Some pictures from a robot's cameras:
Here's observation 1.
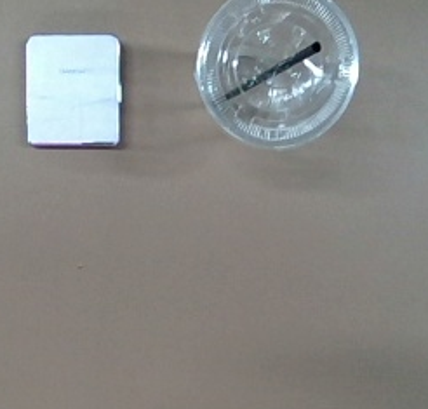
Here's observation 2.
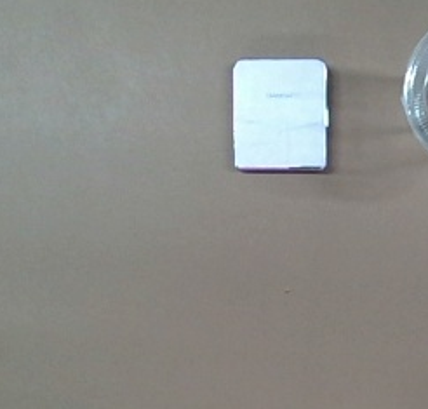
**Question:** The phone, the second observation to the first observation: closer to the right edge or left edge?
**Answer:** left edge

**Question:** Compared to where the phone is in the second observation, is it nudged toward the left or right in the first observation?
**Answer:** left

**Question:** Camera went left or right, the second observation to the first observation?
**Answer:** right

